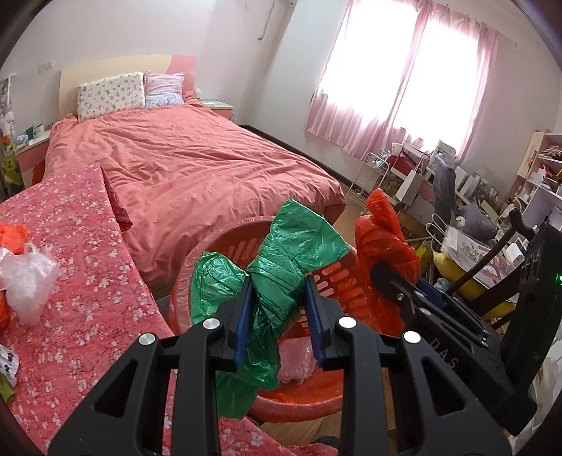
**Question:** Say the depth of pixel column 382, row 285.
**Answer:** 14.4 centimeters

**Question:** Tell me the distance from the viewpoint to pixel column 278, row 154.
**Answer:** 120.2 centimeters

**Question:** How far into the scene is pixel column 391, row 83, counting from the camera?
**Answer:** 158.0 centimeters

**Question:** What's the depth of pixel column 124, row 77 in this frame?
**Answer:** 118.4 centimeters

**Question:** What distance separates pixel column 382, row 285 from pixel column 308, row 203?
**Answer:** 84.2 centimeters

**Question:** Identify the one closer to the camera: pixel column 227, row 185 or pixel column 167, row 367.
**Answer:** pixel column 167, row 367

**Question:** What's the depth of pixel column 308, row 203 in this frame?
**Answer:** 96.9 centimeters

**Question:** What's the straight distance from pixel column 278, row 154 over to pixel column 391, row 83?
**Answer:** 156.0 centimeters

